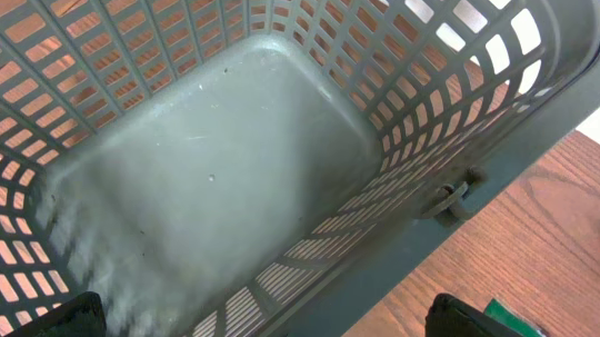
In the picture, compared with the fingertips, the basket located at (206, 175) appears higher.
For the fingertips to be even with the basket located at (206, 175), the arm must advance 11.6 inches.
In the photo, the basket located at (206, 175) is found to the left of the gripper.
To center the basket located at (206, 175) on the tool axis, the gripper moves 2.4 inches left and 3.7 inches down.
